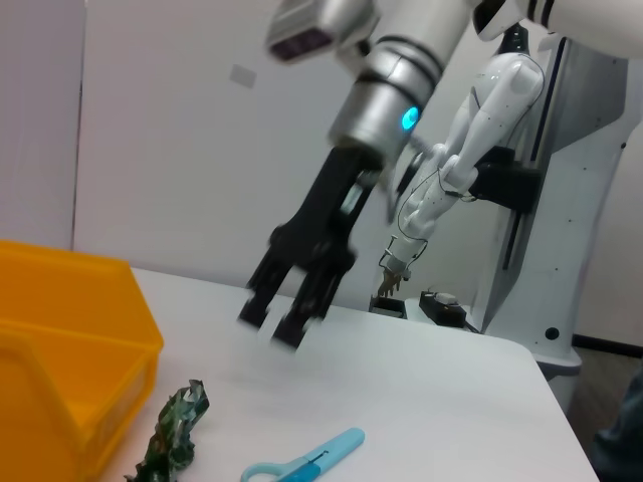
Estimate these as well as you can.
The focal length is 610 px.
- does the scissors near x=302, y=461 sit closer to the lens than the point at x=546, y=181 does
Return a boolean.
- true
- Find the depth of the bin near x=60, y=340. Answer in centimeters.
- 47.0 centimeters from the camera.
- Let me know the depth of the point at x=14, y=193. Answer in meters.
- Depth: 0.690 meters.
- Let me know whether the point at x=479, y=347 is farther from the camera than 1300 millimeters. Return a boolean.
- false
